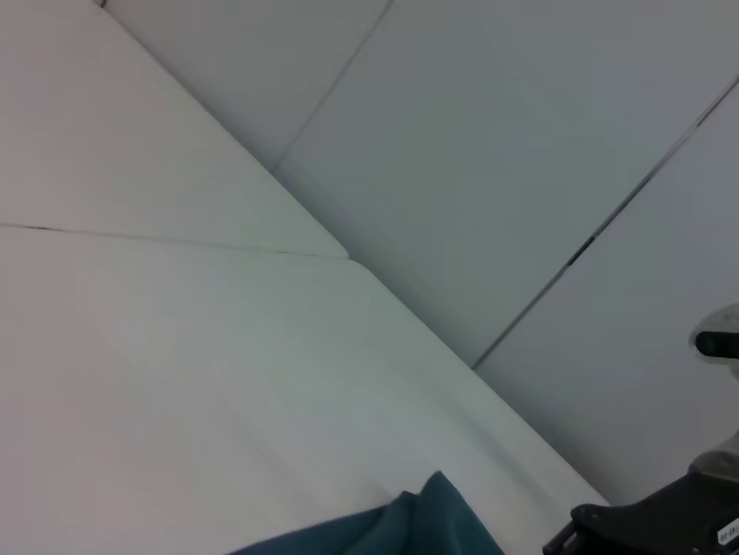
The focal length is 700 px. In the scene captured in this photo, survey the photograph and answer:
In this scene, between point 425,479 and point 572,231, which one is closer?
point 425,479

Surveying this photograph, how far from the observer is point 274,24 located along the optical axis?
971 millimetres

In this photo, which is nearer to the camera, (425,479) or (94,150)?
(425,479)

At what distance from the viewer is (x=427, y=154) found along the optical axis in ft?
2.880

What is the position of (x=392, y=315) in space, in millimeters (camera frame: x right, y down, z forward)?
(34, 37, 791)

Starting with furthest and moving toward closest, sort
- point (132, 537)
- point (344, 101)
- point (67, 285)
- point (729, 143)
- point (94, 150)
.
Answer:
point (344, 101)
point (729, 143)
point (94, 150)
point (67, 285)
point (132, 537)

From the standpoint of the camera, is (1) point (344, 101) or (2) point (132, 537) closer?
(2) point (132, 537)

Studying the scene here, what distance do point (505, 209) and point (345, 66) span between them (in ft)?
0.952

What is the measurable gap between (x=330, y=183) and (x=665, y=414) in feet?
1.611

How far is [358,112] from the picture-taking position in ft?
3.021

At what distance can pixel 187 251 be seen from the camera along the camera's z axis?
57.9cm

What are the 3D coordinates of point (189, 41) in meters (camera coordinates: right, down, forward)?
(-0.249, -0.350, 1.027)

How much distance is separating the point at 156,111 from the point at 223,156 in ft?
0.301

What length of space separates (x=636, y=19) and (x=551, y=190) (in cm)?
20.0

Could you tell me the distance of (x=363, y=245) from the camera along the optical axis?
91.5cm

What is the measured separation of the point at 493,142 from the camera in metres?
0.841

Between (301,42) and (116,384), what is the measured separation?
68.9cm

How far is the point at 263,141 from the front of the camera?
0.986 m

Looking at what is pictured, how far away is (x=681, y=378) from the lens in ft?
2.466

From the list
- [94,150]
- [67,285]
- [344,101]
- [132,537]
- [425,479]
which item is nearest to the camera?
[132,537]

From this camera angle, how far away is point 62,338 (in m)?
0.385

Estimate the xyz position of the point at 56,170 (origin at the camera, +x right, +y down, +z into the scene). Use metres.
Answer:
(-0.234, -0.086, 0.544)

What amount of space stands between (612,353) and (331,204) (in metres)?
0.397
